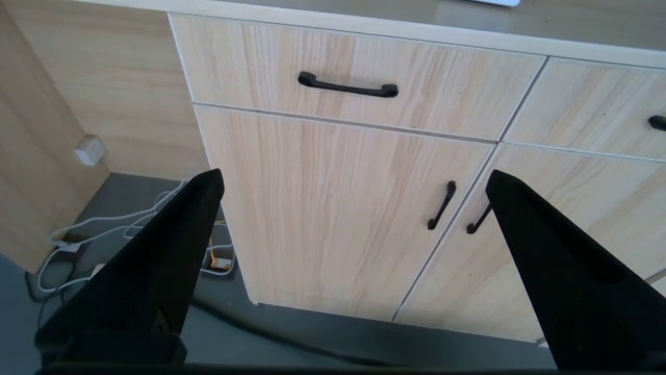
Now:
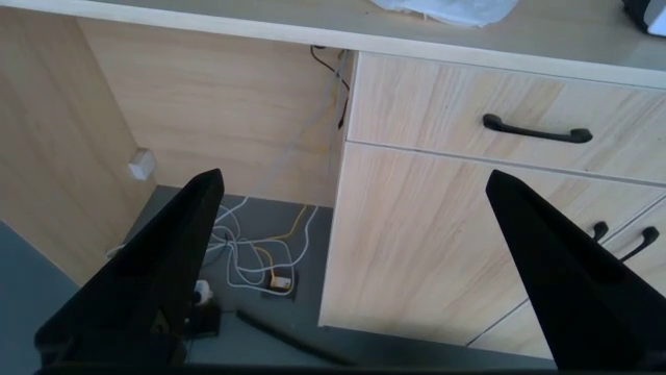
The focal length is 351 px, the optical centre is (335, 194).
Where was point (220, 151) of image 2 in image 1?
[163, 137]
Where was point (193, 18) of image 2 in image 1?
out of view
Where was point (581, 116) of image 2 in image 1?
[383, 71]
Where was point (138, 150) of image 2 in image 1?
[86, 136]
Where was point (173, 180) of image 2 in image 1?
[126, 168]
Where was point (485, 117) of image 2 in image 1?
[300, 74]
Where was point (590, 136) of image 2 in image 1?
[396, 91]
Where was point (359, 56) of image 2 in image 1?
[169, 17]
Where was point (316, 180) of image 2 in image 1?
hidden
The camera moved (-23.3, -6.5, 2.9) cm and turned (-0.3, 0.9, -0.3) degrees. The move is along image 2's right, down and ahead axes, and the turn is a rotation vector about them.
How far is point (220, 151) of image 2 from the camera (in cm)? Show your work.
Match in image 1: (163, 137)
Lens distortion: small
Corrected for the turn = (163, 137) rotated by (0.3, -0.9, 0.3) degrees = (156, 134)
Shift in x = 156 - 220 = -64 px
Pixels from centre = 156 - 335 = -179 px
Depth = (focal length · move right - pixels from centre · move ahead) / shift = (351 · (-23.3) - (-179) · 2.9) / (-64) = (-8178.3 - (-519.1)) / (-64) = -7659.2 / (-64) = 119.7 cm
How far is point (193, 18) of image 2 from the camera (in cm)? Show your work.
Match in image 1: out of view, so can't triangulate
Estimated depth ≈ 37.0 cm
